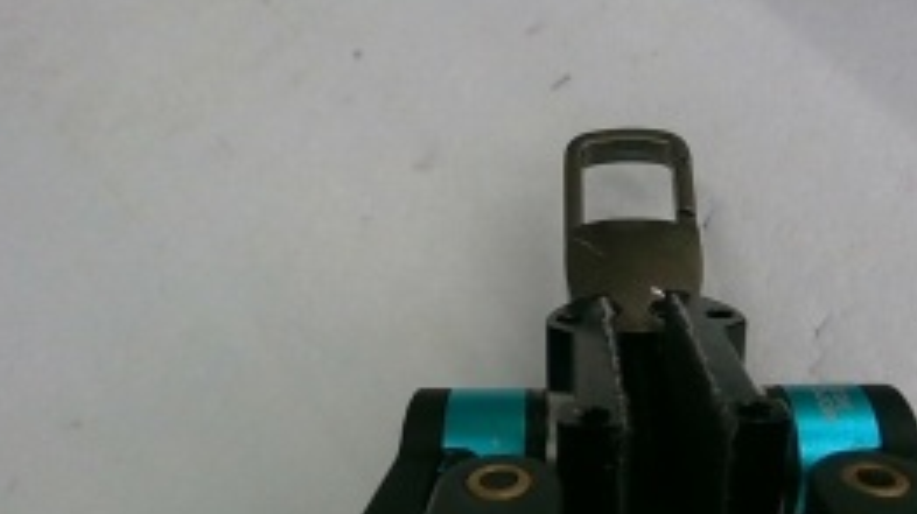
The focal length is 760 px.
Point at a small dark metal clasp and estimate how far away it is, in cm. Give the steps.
Position in the image: (635, 257)
Edge pixels: (569, 234), (694, 226)
Size in the image = sqrt((694 - 569)**2 + (234 - 226)**2) = 125 px
True size ~ 1.8 cm
Depth = focal length * true size / size in the image = 760 * 1.8 / 125 = 10.9 cm
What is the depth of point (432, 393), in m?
0.09
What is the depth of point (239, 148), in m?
0.15
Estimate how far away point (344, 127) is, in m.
0.15
